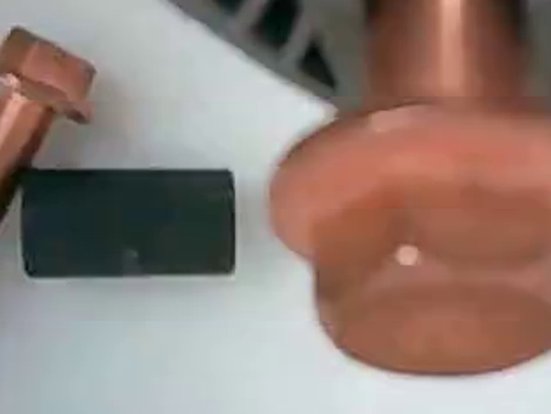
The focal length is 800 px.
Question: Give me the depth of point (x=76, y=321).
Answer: ~0.286 m

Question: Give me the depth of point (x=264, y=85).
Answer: ~0.290 m

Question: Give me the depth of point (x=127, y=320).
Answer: ~0.287 m

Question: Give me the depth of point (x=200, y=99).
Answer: ~0.289 m

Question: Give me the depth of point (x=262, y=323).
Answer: ~0.288 m

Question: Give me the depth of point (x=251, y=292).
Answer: ~0.288 m

